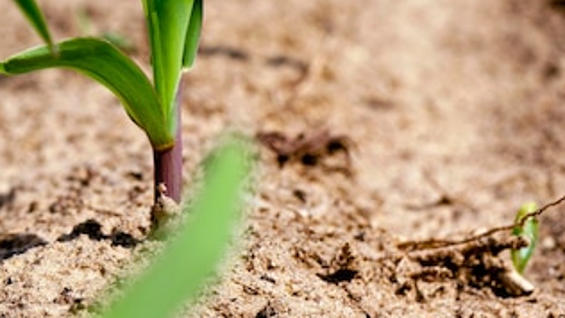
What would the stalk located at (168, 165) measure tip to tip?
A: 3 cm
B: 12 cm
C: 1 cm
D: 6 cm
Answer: A
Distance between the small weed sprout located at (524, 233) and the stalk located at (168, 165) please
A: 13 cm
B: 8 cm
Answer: B
